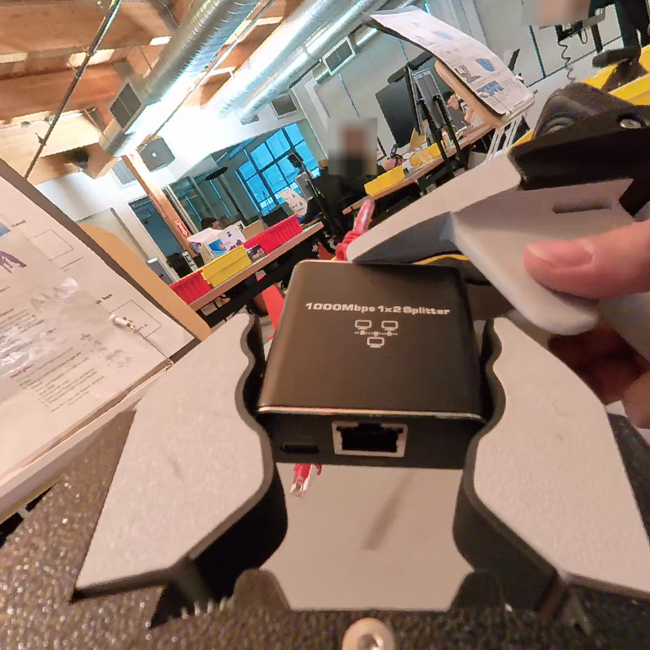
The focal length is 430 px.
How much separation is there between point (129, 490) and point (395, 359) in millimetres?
61

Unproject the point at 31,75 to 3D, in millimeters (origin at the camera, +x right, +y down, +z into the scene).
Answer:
(-3071, -2627, 5238)

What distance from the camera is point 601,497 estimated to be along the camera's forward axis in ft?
0.21

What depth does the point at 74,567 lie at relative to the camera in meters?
0.06

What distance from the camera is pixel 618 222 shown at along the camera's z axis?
12.5cm

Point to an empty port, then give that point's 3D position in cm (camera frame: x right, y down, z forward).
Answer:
(370, 439), at (1.2, 2.7, 9.7)

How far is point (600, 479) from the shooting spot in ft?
0.22

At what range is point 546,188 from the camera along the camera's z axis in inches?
4.79

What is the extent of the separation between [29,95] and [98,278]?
5.96 metres

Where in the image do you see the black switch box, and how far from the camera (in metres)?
(377,341), 0.108 metres

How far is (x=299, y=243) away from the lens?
2.38m

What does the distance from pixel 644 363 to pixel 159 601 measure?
16.5cm

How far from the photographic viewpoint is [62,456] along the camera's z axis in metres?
0.40

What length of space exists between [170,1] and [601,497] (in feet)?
21.12

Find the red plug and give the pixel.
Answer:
[362, 226]

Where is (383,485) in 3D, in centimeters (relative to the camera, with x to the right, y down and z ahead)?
(4.4, 11.3, 28.5)

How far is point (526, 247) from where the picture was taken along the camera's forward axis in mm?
114
